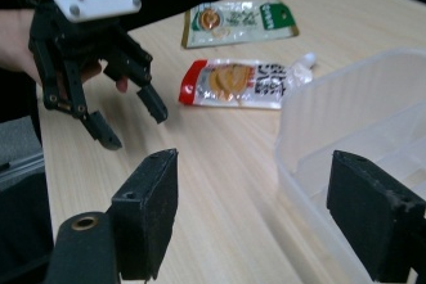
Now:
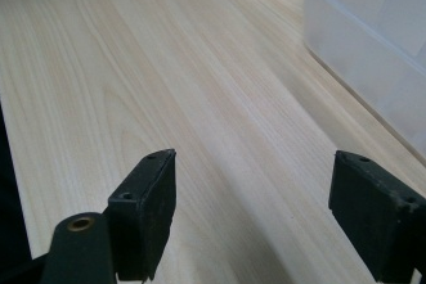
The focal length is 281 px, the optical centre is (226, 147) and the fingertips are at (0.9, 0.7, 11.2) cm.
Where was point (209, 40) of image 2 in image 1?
[210, 176]
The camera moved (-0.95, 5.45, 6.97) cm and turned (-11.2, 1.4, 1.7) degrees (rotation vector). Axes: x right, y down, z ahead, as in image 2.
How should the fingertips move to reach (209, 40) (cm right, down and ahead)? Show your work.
In image 1: (210, 176)
Lens distortion: small
Without the rotation = (210, 176) rotated by (11.2, -1.4, -1.7) degrees = (203, 121)
Shift in y = 121 - 40 = 81 px
Pixels from centre = 121 - 147 = -26 px
Depth = (focal length * move down - pixels from centre * move ahead) / shift = (281 * 5.45 - (-26) * 6.97) / 81 = (1531.45 - (-181.22)) / 81 = 1712.67 / 81 = 21.1 cm
Right of the camera = (x - centre x) * depth / focal length = (209 - 226) * 21.1 / 281 = -1.3 cm
Down from the camera = (y - centre y) * depth / focal length = (40 - 147) * 21.1 / 281 = -8.0 cm
Offset = (right, down, depth) - fingertips = (-1.3, -8.0, 21.1) - (0.9, 0.7, 11.2) = (-2.2, -8.7, 9.9) cm
Would closing now pinch that exact spot? no
